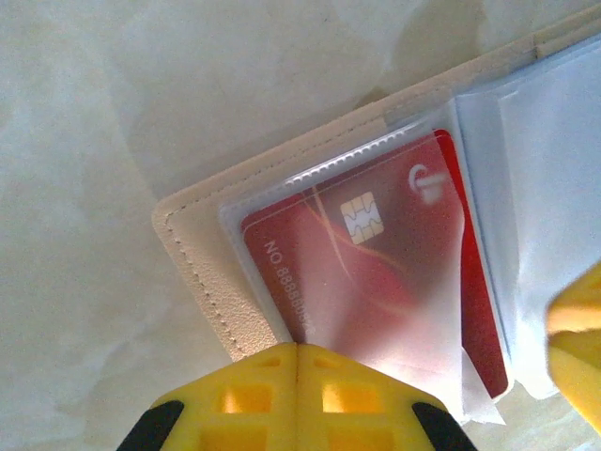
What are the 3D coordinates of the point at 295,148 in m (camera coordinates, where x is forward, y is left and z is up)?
(0.088, 0.000, 0.019)

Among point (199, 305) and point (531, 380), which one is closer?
point (199, 305)

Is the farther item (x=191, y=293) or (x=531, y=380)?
(x=531, y=380)

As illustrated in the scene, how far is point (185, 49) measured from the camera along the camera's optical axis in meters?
0.077

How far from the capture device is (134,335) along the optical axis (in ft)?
0.307

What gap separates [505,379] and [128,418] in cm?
11.6

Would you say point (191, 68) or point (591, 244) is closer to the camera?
point (191, 68)

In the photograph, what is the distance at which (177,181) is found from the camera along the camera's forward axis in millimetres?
84

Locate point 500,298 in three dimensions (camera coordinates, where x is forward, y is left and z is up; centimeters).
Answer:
(11.2, -6.3, -2.1)

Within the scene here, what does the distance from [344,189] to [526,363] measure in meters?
0.090

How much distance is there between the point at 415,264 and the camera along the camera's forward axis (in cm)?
9.8

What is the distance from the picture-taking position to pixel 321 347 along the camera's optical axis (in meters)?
0.087

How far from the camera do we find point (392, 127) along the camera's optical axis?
0.090 meters

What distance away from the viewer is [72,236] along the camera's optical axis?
0.083 metres

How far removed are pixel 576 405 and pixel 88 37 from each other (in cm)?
12.6

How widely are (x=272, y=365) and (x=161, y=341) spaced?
33mm

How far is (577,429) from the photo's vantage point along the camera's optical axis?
5.81 inches

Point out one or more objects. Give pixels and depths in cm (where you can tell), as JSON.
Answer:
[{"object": "clear pocket sleeve", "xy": [423, 319]}, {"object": "open tan card holder", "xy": [203, 273], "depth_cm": 9.2}, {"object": "pale table", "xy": [114, 142], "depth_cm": 7.9}]
